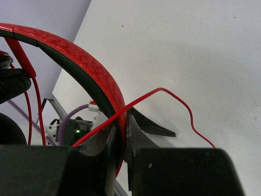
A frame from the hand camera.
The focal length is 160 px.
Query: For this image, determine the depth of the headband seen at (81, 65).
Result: I'd say 10.0 centimeters.
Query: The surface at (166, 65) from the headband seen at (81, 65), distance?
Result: They're about 34.4 centimeters apart.
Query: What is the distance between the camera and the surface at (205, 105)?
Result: Roughly 33.4 centimeters from the viewpoint.
